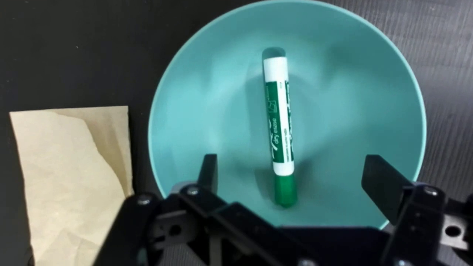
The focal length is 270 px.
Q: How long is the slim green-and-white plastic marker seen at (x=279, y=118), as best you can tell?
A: 5.1 inches
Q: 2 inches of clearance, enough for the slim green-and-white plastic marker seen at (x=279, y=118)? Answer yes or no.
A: yes
